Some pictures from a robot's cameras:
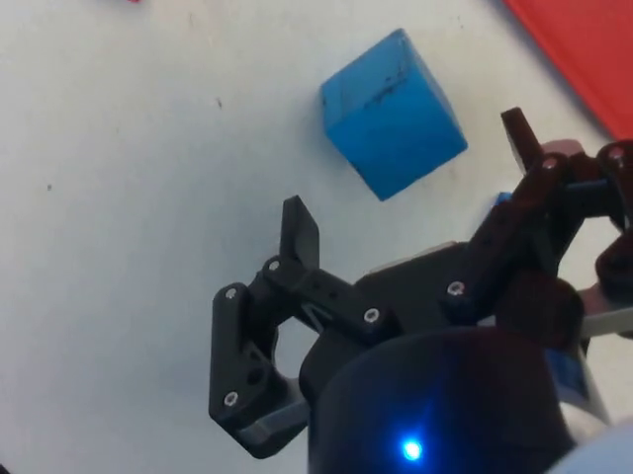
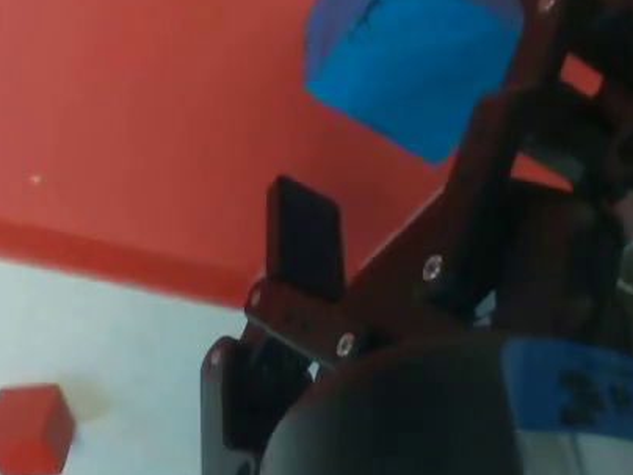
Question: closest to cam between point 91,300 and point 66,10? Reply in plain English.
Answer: That would be point 66,10.

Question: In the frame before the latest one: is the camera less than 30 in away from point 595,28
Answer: Yes.

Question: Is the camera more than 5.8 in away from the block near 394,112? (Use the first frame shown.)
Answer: Yes.

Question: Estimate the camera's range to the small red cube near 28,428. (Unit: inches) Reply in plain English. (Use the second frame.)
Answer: It's 16.2 in away.

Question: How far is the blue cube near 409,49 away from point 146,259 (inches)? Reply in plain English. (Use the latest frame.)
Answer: That's roughly 6.8 in.

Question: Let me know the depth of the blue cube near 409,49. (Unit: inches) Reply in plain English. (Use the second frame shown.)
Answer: Somewhere near 9.5 in.

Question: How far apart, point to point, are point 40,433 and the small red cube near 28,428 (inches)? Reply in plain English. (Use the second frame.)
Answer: About 0.2 in apart.

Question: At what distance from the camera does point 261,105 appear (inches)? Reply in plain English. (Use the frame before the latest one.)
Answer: I'd estimate 12.4 in.

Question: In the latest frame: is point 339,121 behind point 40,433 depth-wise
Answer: No.

